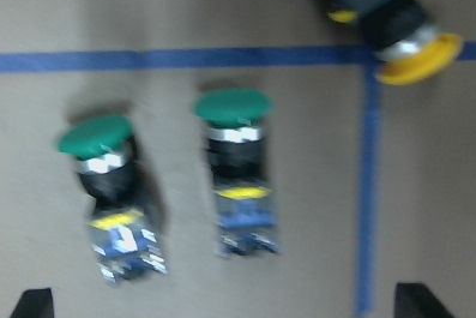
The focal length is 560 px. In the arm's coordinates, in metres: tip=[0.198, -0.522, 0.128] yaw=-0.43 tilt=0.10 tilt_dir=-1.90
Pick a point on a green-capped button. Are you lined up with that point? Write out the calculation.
Green-capped button: pixel (98, 136)
Spot straight below the gripper: (198, 152)
Gap right in the image: about -0.048 m
Gap up in the image: about 0.019 m
Image right, in the arm's axes = (cos(yaw), sin(yaw)) = (cos(-0.43), sin(-0.43)) = (0.909, -0.417)
Image up, in the arm's axes = (-sin(yaw), cos(yaw)) = (0.417, 0.909)
Move = gap right * image right + gap up * image up = -0.048 * (0.909, -0.417) + 0.019 * (0.417, 0.909) = (-0.036, 0.037) m
Goal = tip + move = (0.198, -0.522) + (-0.036, 0.037) = (0.162, -0.485) m
Distance to move = sqrt((-0.036)^2 + 0.037^2) = 0.052 m
Lined up (within 0.02 m)? 0.052 >= 0.02, so no
